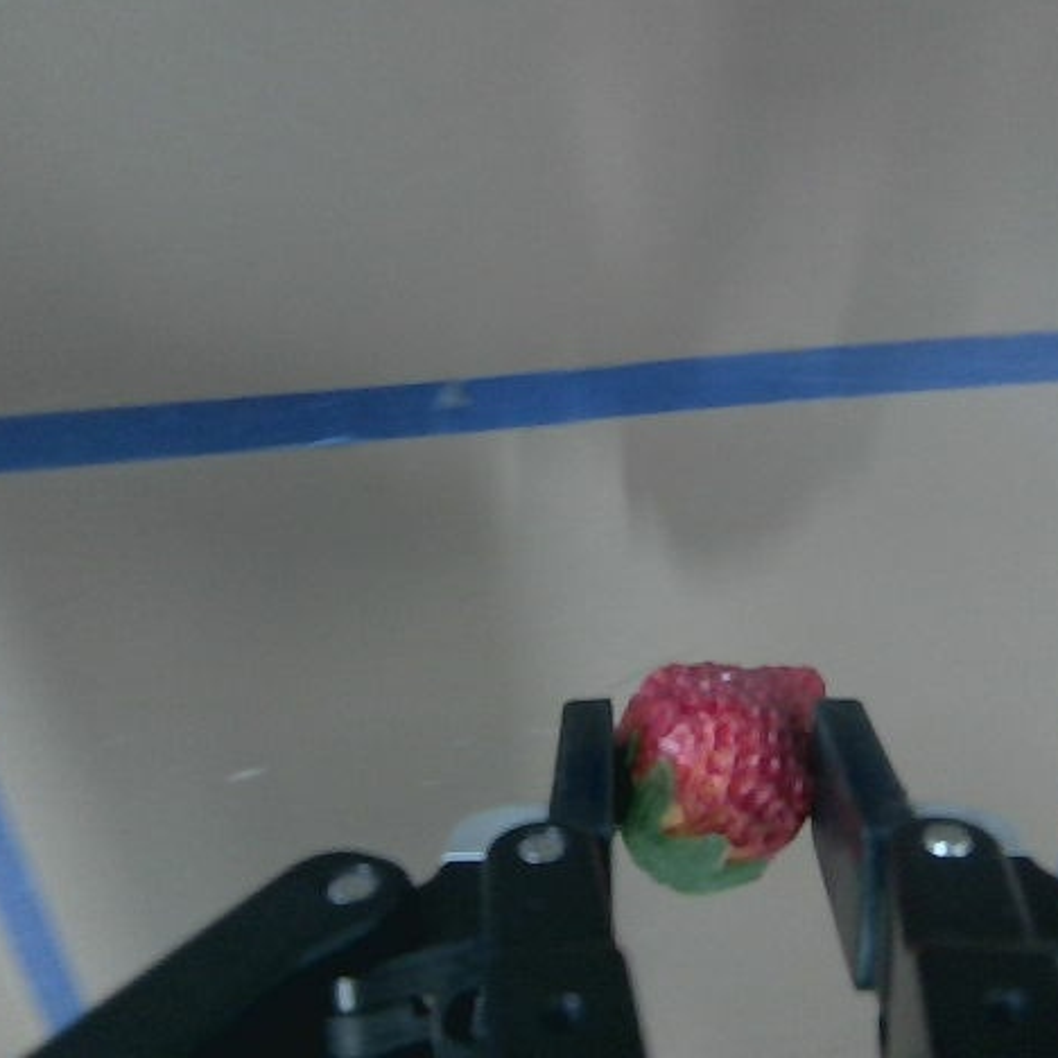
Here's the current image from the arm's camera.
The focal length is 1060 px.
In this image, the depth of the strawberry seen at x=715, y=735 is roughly 5.6 inches.
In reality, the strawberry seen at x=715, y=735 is 1.0 inches wide.
